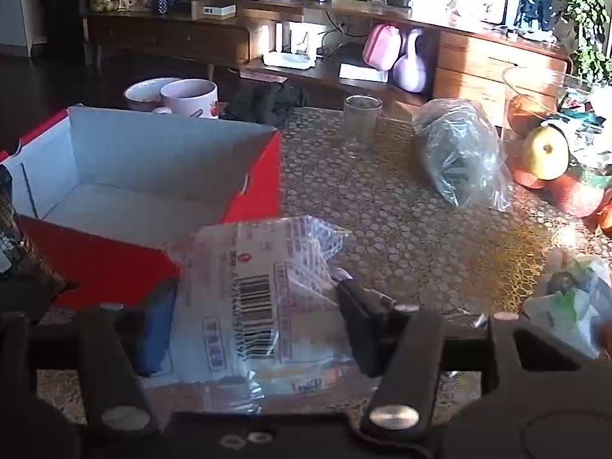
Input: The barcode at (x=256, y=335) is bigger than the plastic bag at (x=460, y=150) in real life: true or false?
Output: false
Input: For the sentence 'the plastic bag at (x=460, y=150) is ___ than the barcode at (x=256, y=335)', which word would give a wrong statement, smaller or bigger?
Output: smaller
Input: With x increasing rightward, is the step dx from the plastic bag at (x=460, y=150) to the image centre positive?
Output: no
